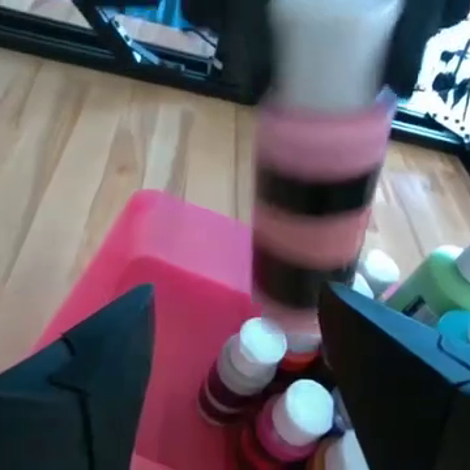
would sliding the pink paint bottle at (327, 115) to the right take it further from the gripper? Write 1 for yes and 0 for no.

1

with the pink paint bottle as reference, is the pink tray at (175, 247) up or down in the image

down

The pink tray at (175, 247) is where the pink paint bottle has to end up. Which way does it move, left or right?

left

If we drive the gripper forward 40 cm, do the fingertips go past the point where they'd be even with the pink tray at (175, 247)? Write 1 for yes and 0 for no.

1

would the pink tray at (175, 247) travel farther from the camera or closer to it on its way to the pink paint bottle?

closer

